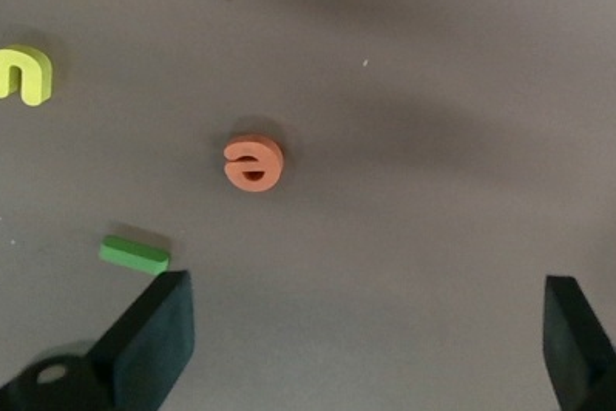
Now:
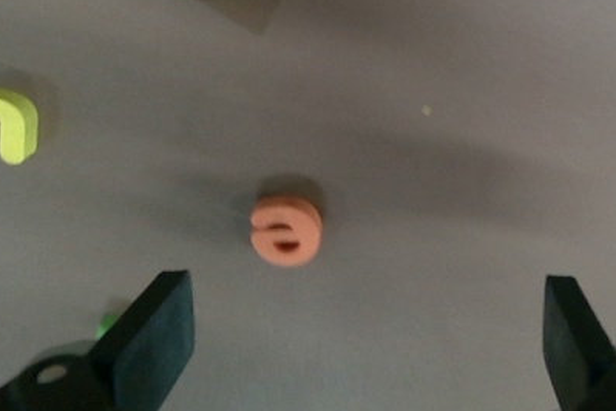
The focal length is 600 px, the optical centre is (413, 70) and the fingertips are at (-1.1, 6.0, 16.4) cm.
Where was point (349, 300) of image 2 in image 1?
[307, 222]
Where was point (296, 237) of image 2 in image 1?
[262, 168]
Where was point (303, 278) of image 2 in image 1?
[266, 202]
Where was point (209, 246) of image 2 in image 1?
[190, 176]
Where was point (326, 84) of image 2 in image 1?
[285, 41]
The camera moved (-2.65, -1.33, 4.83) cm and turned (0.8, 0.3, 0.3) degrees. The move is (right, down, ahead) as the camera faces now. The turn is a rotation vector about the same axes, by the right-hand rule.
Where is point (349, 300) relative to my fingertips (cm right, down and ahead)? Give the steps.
Same point in image 1: (307, 222)
Lens distortion: small
Without the rotation = (307, 222) rotated by (-0.8, -0.3, -0.3) degrees = (304, 232)
Parallax in y = 232 - 300 = -68 px
Pixels from centre = 232 - 70 = 162 px
Depth = (focal length * move down - pixels from centre * move ahead) / parallax = (600 * (-1.33) - 162 * 4.83) / (-68) = (-798 - 782.46) / (-68) = -1580.46 / (-68) = 23.2 cm
Right of the camera = (x - centre x) * depth / focal length = (349 - 413) * 23.2 / 600 = -2.5 cm
Down from the camera = (y - centre y) * depth / focal length = (300 - 70) * 23.2 / 600 = 8.9 cm
Offset = (right, down, depth) - fingertips = (-2.5, 8.9, 23.2) - (-1.1, 6.0, 16.4) = (-1.4, 2.9, 6.8) cm
Is that point where the fingertips would close? no
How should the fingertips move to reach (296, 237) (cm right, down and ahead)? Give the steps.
Same point in image 1: (262, 168)
Lens distortion: small
Without the rotation = (262, 168) rotated by (-0.8, -0.3, -0.3) degrees = (259, 178)
Parallax in y = 178 - 237 = -59 px
Pixels from centre = 178 - 70 = 108 px
Depth = (focal length * move down - pixels from centre * move ahead) / parallax = (600 * (-1.33) - 108 * 4.83) / (-59) = (-798 - 521.64) / (-59) = -1319.64 / (-59) = 22.4 cm
Right of the camera = (x - centre x) * depth / focal length = (296 - 413) * 22.4 / 600 = -4.4 cm
Down from the camera = (y - centre y) * depth / focal length = (237 - 70) * 22.4 / 600 = 6.2 cm
Offset = (right, down, depth) - fingertips = (-4.4, 6.2, 22.4) - (-1.1, 6.0, 16.4) = (-3.3, 0.2, 6.0) cm
Is that point where the fingertips would close? no
